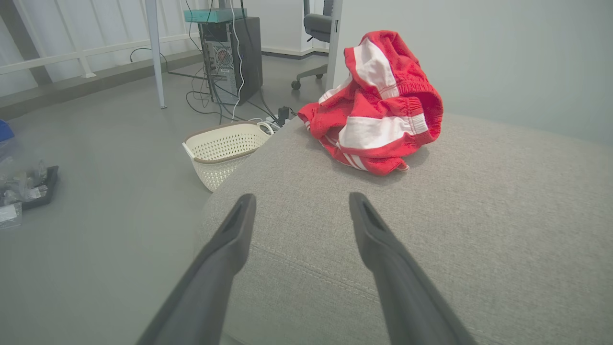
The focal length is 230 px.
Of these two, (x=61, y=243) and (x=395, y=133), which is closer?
(x=395, y=133)

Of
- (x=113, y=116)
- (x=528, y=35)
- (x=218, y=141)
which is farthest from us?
(x=113, y=116)

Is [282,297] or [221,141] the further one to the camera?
[221,141]

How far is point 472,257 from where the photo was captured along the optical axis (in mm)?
214

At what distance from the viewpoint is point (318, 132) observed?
0.328m

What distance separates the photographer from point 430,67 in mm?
705

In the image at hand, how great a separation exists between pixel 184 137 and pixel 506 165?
118.7 centimetres

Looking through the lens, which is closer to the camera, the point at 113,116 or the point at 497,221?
the point at 497,221

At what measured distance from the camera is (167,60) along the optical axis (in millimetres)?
2102

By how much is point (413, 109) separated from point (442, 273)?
17.6 centimetres

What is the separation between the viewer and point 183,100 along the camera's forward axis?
1494 mm

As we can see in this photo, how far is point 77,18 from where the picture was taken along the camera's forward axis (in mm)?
1460

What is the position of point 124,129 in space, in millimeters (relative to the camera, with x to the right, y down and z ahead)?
(-925, -275, 1170)

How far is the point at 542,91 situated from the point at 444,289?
764 mm

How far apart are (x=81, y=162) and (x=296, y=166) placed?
108.3 centimetres

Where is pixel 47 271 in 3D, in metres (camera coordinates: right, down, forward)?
(-0.624, 0.213, 0.529)

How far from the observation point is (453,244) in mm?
223

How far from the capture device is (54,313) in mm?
449

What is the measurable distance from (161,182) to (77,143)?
59.9 centimetres

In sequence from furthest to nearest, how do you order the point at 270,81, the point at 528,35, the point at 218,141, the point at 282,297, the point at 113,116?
the point at 270,81 → the point at 113,116 → the point at 218,141 → the point at 528,35 → the point at 282,297

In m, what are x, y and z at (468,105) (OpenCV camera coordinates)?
(0.501, -0.240, 0.717)

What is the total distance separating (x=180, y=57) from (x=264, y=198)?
2566 millimetres

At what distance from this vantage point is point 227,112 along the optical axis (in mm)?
1383
